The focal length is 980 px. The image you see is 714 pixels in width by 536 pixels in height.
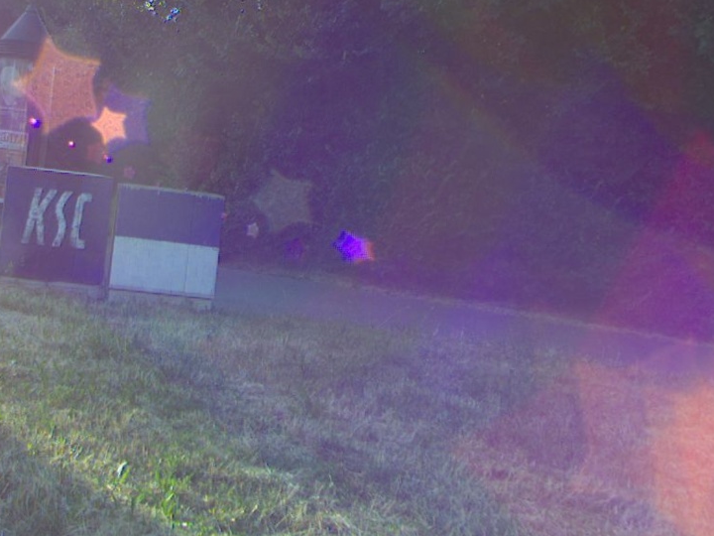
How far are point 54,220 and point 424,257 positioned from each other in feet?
26.1

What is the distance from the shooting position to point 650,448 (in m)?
6.59

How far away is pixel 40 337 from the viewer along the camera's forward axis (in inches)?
280

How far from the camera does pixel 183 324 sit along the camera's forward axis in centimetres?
917

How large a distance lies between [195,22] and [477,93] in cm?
531

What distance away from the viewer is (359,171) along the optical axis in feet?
54.9

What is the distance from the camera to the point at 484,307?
15858 millimetres

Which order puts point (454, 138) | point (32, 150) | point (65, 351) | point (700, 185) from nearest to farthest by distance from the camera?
point (65, 351) → point (700, 185) → point (454, 138) → point (32, 150)

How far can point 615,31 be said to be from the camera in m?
15.7

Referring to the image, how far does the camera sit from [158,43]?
18632mm

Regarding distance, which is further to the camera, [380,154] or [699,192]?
[380,154]

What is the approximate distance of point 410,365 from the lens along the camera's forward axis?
8233mm

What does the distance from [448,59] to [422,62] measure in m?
0.42

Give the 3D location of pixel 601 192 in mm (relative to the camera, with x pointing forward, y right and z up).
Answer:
(15543, 3580, 1117)

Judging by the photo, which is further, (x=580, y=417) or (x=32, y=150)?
(x=32, y=150)

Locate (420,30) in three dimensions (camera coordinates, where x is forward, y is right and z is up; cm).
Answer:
(1604, 98, 370)

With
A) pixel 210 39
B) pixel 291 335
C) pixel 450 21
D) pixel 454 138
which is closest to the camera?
pixel 291 335

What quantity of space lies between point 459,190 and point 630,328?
326 cm

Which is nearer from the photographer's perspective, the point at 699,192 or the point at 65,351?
the point at 65,351

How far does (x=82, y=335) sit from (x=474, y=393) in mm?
2930

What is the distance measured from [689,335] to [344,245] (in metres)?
5.31

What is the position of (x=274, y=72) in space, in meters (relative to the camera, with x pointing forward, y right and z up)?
(16.81, -1.45, 3.25)

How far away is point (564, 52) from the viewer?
15.9 metres
